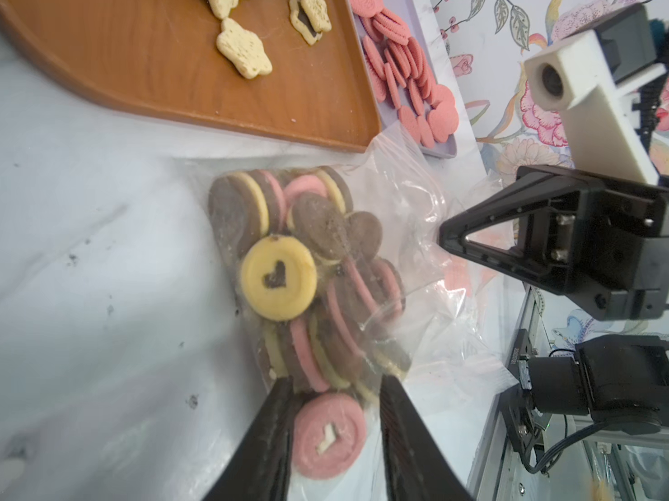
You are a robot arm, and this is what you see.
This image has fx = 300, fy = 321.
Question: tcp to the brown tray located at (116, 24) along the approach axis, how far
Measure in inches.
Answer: roughly 3.0 in

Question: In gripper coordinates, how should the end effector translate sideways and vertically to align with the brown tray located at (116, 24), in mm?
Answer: left: 88 mm, up: 100 mm

